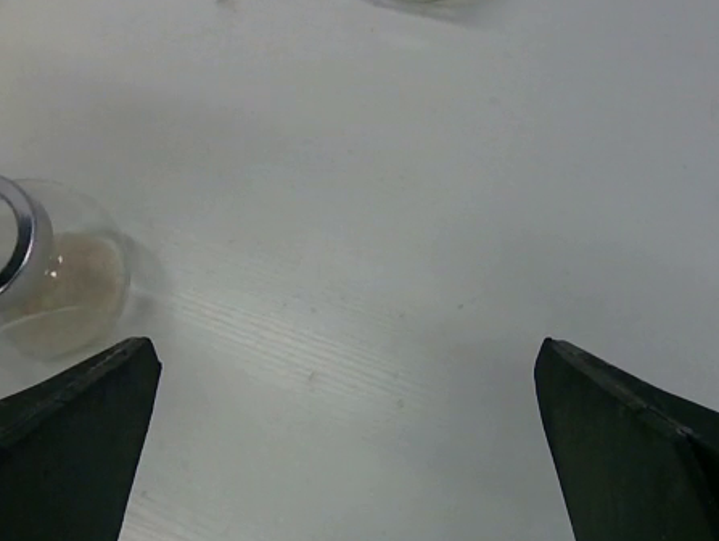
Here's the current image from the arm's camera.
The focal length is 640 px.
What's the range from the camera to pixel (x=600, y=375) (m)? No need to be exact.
0.11
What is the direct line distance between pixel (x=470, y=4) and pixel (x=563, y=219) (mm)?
170
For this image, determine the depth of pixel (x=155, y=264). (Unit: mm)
387
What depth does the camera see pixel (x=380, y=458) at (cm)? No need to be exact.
35
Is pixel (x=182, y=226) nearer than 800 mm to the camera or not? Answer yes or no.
Yes.
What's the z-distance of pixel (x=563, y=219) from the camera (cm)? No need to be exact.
39
